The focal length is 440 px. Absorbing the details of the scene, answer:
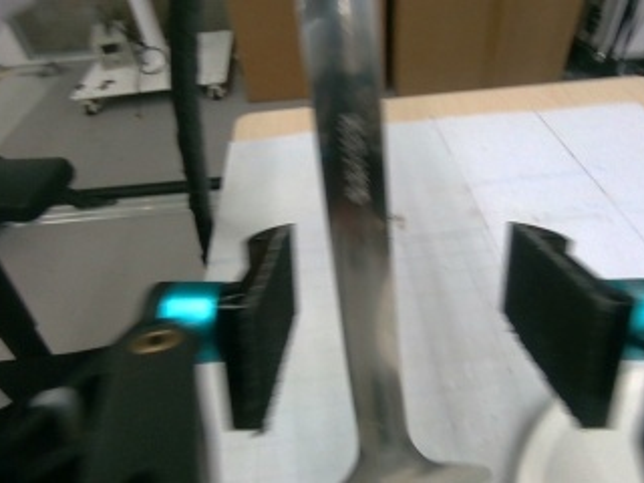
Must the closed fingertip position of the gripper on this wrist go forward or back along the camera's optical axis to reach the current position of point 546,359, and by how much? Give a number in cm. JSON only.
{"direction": "back", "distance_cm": 2.3}

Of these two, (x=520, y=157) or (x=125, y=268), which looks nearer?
(x=520, y=157)

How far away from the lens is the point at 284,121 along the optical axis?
585mm

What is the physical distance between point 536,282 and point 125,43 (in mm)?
2861

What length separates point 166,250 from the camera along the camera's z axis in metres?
1.43

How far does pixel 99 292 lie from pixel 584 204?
1.30m

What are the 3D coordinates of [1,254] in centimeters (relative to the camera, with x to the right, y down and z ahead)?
(-103.6, 4.2, 149.5)

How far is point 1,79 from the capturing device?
8.693ft

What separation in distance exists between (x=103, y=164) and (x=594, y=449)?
1.99 meters

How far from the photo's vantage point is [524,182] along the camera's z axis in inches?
16.85

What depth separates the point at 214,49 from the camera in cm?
262.2

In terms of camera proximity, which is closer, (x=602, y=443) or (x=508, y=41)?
(x=602, y=443)

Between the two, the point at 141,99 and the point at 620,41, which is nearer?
the point at 620,41

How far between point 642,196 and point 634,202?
15 millimetres

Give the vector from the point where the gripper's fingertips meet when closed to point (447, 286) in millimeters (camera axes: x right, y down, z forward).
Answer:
(82, 29, 229)

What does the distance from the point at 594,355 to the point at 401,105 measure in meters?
0.56

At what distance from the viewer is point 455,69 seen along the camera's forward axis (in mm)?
1984

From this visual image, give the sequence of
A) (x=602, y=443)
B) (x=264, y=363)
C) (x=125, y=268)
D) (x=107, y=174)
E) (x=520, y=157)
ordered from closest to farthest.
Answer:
(x=264, y=363) < (x=602, y=443) < (x=520, y=157) < (x=125, y=268) < (x=107, y=174)

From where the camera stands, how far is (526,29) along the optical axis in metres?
1.86

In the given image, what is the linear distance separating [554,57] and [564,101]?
1705mm

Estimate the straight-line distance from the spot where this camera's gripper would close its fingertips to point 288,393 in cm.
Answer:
20.6

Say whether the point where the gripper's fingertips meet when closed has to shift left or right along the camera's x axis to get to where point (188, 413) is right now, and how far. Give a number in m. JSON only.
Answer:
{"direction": "left", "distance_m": 0.035}

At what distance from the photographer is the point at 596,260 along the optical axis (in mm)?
343

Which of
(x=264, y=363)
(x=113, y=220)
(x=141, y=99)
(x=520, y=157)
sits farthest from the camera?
(x=141, y=99)

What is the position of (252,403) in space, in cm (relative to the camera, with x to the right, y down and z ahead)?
(-1.3, 3.0, 8.2)

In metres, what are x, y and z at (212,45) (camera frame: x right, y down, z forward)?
(-0.656, -1.187, 2.691)

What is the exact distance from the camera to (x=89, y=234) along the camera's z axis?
153.2 centimetres
